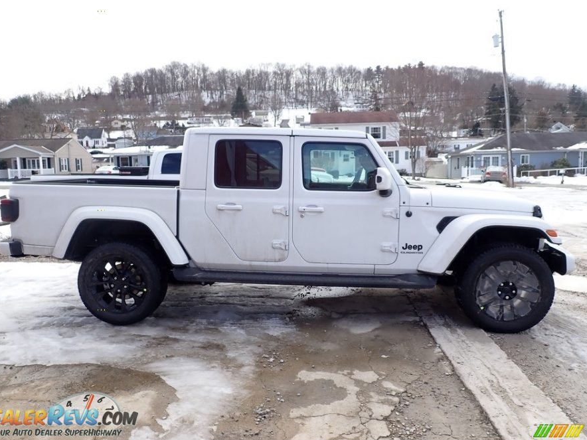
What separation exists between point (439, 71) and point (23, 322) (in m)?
62.4

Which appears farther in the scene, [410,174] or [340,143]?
[410,174]

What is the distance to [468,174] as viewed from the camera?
53882 millimetres

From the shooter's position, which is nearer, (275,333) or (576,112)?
(275,333)

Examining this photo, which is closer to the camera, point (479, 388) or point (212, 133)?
point (479, 388)

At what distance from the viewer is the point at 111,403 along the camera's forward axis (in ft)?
11.0

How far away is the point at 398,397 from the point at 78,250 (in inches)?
143

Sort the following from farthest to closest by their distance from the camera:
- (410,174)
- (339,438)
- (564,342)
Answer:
(410,174), (564,342), (339,438)

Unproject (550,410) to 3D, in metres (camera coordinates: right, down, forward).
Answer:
(1.85, 1.37, 3.37)

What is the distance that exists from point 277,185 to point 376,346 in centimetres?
187

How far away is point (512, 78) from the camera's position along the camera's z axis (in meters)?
66.7

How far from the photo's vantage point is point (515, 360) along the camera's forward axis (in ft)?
13.7

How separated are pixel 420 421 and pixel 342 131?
9.08 ft

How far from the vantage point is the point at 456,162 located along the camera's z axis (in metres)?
58.1

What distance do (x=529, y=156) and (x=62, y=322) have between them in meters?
57.1

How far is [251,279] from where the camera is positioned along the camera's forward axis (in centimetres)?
472

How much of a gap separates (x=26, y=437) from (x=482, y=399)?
10.5 ft

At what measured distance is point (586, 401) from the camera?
3.51 meters

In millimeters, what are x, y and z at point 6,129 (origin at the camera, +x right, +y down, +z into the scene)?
(-43534, -13727, 69085)

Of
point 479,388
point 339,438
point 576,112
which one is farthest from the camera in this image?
point 576,112

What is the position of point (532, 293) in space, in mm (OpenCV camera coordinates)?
(2405, 735, 4712)

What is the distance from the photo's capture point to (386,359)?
4194 millimetres

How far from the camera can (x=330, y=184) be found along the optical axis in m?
4.77
